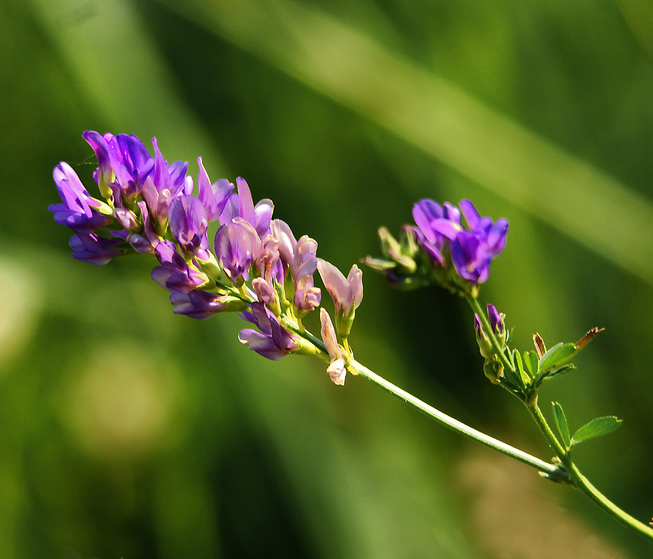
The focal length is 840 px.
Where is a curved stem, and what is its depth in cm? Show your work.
Pixel: (461, 427)
Edges: (349, 366), (569, 482)
Size in the image = sqrt((569 - 349)^2 + (482 - 366)^2) = 249 px
Actual size: about 2.6 cm
Distance = focal length * actual size / size in the image = 840 * 2.6 / 249 = 8.8 cm
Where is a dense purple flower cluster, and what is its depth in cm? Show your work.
Pixel: (188, 254)
Edges: (63, 163), (350, 327)
Size in the image = sqrt((350 - 63)^2 + (327 - 163)^2) = 331 px
Actual size: about 4.1 cm
Distance = focal length * actual size / size in the image = 840 * 4.1 / 331 = 10.4 cm
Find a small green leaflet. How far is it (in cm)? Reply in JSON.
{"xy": [596, 428], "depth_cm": 10.1}
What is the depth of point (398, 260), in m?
0.104
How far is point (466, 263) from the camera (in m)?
0.097
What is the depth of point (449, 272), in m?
0.100
